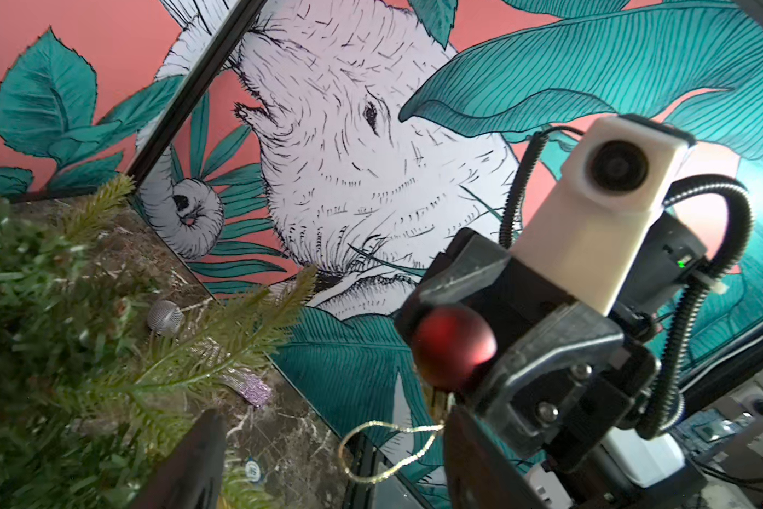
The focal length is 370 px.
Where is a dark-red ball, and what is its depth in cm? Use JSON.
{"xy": [452, 343], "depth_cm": 11.0}
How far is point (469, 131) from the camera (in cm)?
65.7
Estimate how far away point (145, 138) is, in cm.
78.4
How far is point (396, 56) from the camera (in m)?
0.67
